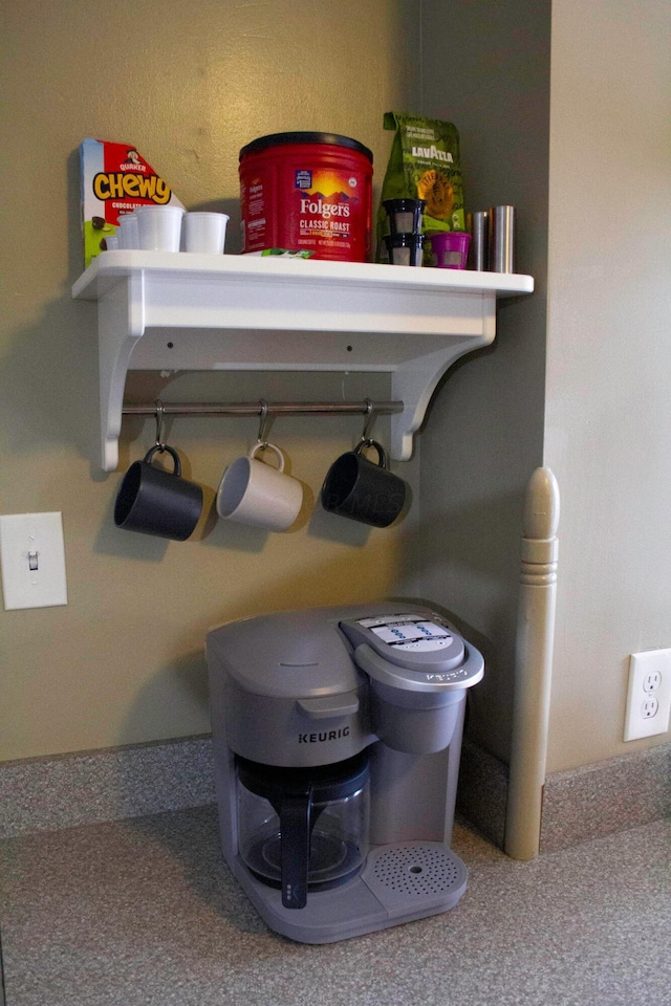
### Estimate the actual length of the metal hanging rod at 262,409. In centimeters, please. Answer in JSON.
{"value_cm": 37.9}

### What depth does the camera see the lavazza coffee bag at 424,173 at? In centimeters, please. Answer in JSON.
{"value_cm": 159.6}

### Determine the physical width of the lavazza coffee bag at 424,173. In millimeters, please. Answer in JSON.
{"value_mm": 98}

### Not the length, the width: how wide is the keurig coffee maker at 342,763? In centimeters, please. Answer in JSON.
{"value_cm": 29.2}

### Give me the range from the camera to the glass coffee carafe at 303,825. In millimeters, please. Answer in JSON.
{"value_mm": 1393}

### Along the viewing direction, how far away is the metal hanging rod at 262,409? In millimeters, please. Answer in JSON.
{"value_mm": 1665}

